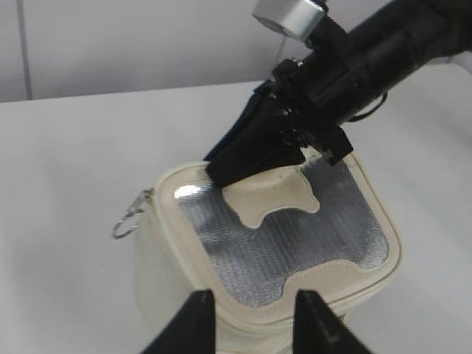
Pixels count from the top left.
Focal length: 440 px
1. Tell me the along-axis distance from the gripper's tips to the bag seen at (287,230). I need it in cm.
For the fingertips to be even with the bag seen at (287,230), the arm must advance 16.2 centimeters.
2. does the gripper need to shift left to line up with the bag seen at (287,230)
no
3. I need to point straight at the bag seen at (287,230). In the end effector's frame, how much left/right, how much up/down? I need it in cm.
Aligning the claw with the bag seen at (287,230) in gripper coordinates takes 2.4 centimeters right and 4.5 centimeters down.
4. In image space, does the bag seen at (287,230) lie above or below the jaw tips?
The bag seen at (287,230) appears above the jaw tips in the picture.
